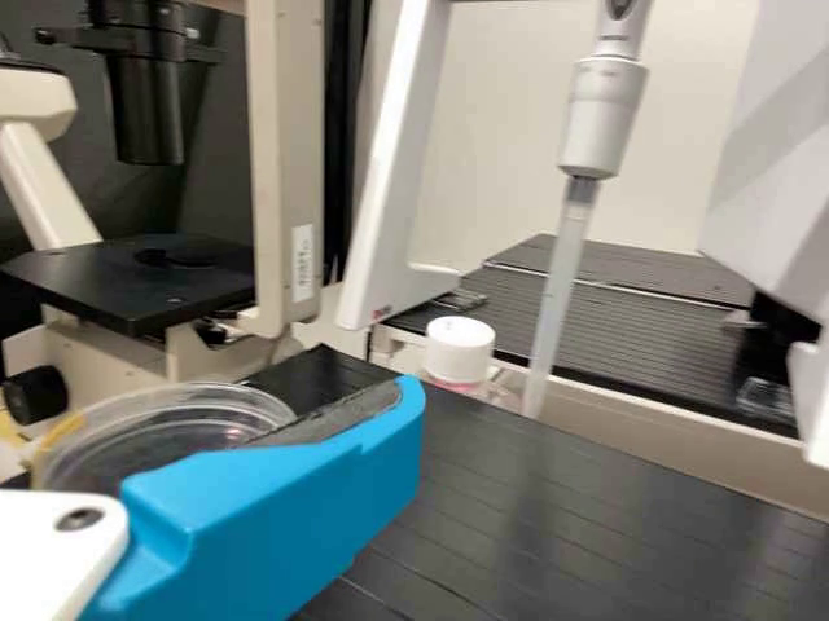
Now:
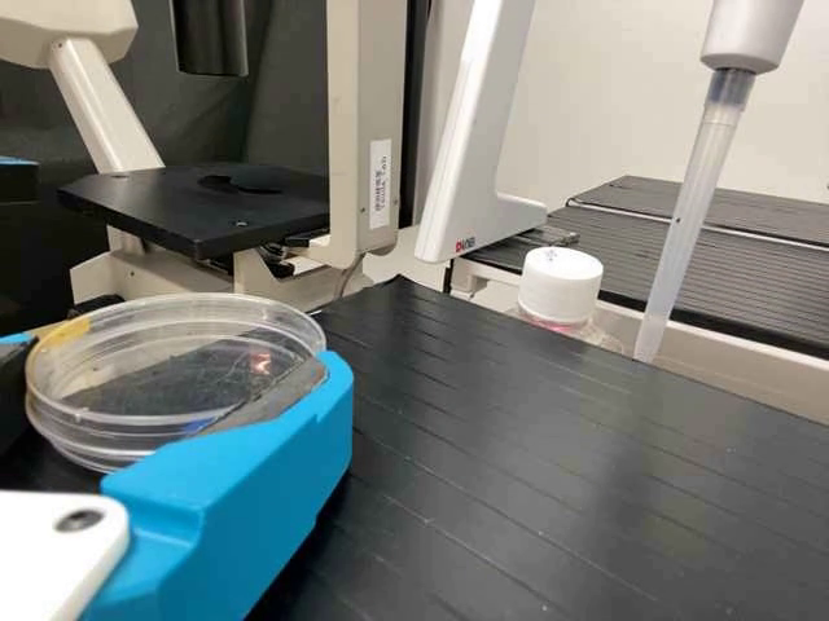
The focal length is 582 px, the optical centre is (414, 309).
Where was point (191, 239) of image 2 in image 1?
[125, 318]
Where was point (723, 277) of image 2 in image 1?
[606, 334]
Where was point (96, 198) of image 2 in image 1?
[33, 279]
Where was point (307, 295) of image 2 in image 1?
[239, 360]
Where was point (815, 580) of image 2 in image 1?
[630, 595]
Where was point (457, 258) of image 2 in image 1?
[377, 324]
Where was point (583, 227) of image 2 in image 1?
[495, 288]
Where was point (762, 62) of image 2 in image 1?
[601, 172]
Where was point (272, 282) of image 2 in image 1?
[205, 351]
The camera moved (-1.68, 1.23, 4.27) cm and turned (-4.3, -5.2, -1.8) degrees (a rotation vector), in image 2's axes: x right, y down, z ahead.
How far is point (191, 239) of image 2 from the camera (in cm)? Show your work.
Same point in image 1: (125, 318)
Lens distortion: small
With the camera's turn undone = (125, 318) rotated by (4.3, 5.2, 1.8) degrees = (188, 267)
Disparity in y = 267 − 239 = 28 px
Pixels from centre = 267 − 309 = -42 px
Depth = (focal length × move down − pixels from centre × move ahead) ÷ disparity = (582 × 1.23 − (-42) × 4.27) ÷ 28 = (715.86 − (-179.34)) ÷ 28 = 895.2 ÷ 28 = 32.0 cm
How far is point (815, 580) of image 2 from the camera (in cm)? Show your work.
Same point in image 1: (630, 595)
Lens distortion: small
With the camera's turn undone = (630, 595) rotated by (4.3, 5.2, 1.8) degrees = (675, 559)
Disparity in x = 675 − 815 = -140 px
Pixels from centre = 675 − 414 = 261 px
Depth = (focal length × move right − pixels from centre × move ahead) ÷ disparity = (582 × (-1.68) − 261 × 4.27) ÷ (-140) = (-977.76 − 1114.47) ÷ (-140) = -2092.23 ÷ (-140) = 14.9 cm
